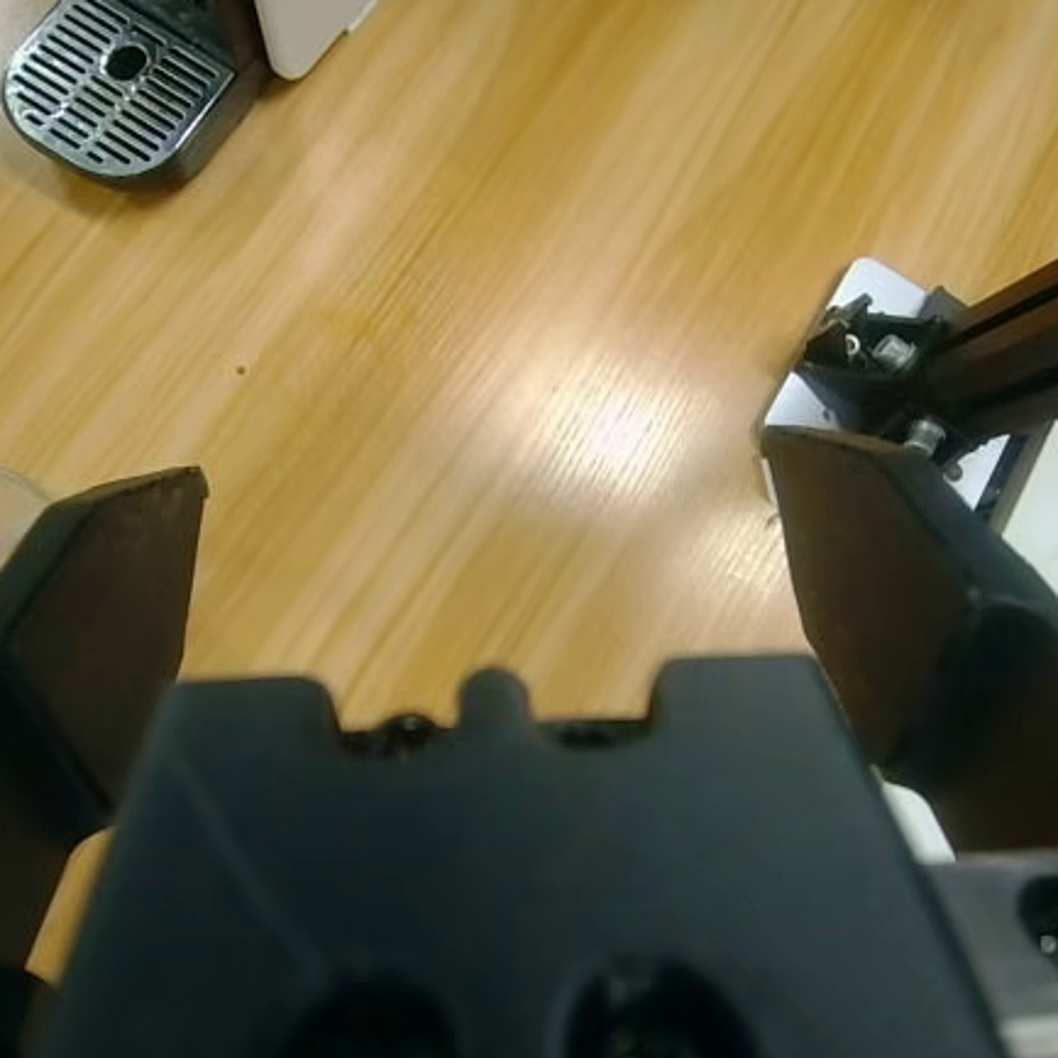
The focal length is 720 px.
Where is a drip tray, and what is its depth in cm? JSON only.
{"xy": [108, 94], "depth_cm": 31.2}
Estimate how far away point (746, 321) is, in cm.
36.0
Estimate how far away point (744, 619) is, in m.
0.341
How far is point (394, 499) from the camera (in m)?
0.331
